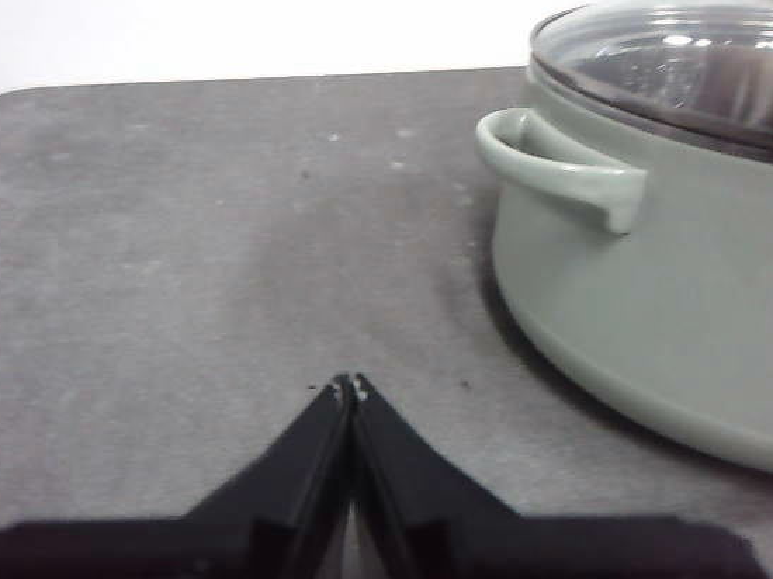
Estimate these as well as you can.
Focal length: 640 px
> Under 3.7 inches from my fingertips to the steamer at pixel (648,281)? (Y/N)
N
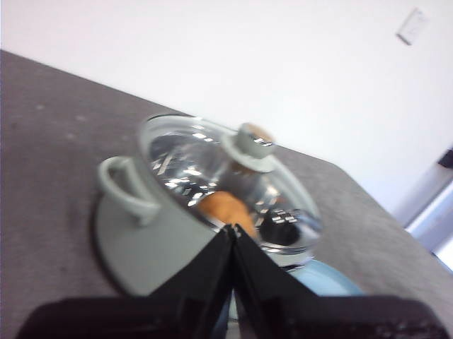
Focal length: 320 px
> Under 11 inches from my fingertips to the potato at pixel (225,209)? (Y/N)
Y
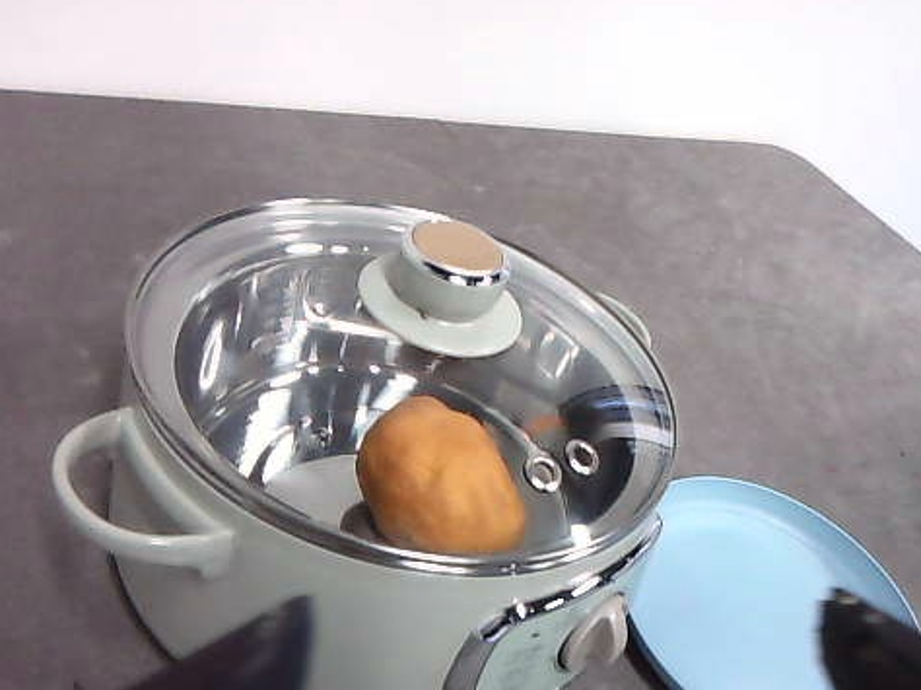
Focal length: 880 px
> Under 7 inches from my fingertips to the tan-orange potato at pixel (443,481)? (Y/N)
N
